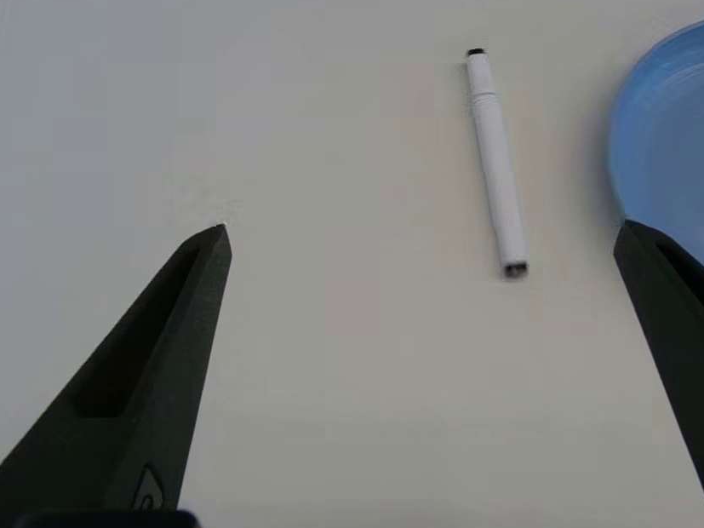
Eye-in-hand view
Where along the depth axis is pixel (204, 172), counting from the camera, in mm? roughly 361 mm
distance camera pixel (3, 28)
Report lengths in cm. roughly 42.0 cm
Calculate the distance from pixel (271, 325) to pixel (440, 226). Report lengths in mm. roughly 116 mm
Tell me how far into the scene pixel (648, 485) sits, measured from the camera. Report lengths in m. roughly 0.271 m
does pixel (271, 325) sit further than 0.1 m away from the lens yes
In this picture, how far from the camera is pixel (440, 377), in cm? roughly 30.1 cm
